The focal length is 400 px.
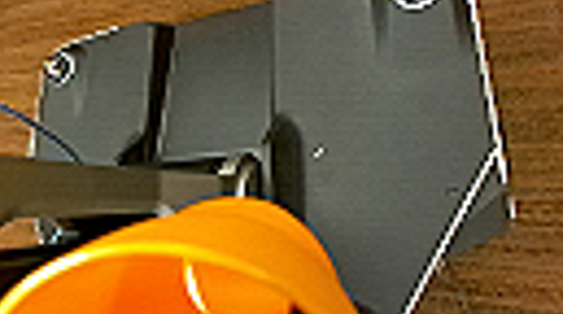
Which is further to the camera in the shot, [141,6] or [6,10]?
[6,10]

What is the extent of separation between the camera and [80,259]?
101 millimetres

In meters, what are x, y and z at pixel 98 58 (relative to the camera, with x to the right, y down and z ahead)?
(-0.293, -0.157, 0.613)

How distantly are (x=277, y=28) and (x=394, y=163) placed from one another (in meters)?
0.23

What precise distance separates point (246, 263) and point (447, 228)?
32.9 centimetres

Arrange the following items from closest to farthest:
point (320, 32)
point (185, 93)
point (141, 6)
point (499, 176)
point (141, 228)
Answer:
point (141, 228) < point (499, 176) < point (320, 32) < point (185, 93) < point (141, 6)

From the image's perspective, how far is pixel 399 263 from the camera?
0.39m

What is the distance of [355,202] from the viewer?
16.57 inches

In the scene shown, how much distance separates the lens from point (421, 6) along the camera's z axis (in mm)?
435

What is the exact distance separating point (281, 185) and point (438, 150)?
168mm

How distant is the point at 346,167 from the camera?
0.43 meters

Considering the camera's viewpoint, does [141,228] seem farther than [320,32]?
No

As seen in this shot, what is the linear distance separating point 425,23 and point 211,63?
301 millimetres

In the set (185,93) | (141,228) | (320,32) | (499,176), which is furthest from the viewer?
(185,93)

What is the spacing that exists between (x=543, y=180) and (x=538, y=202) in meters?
0.03

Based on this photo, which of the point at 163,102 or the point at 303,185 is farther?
the point at 163,102

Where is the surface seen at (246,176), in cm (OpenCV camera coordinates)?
(-3.5, 1.9, 39.2)

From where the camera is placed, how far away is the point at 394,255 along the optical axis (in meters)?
0.40

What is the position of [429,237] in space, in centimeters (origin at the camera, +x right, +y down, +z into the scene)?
(14.2, 7.7, 38.9)

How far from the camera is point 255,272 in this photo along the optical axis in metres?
0.10

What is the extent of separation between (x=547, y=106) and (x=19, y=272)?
60.2 centimetres

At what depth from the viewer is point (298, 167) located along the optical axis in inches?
17.54

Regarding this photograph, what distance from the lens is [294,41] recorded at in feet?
1.58
